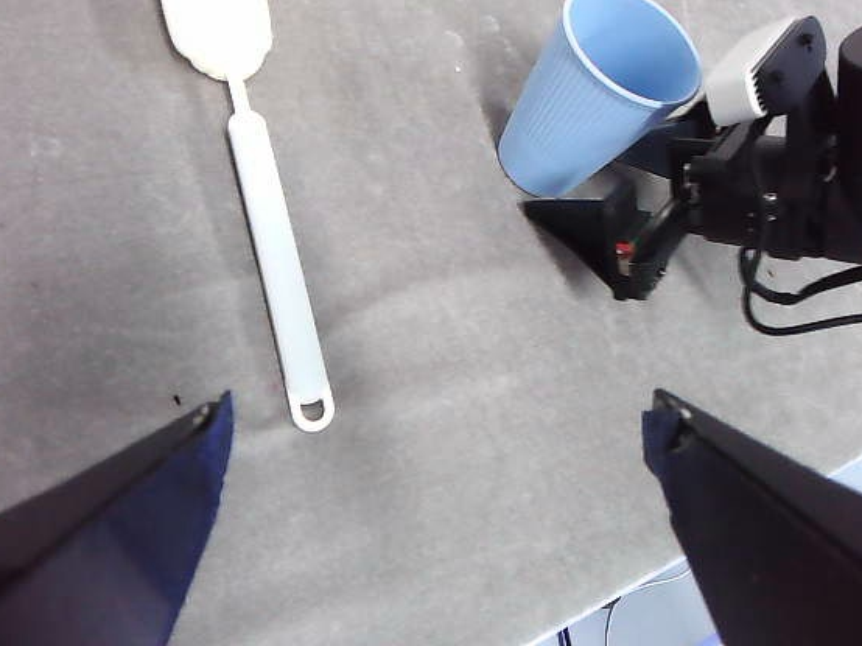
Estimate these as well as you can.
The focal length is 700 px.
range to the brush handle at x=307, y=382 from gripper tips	20.3cm.
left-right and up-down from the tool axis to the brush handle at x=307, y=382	Left 6.2cm; down 8.9cm.
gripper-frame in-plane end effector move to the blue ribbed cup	Right 10.2cm; up 4.1cm.
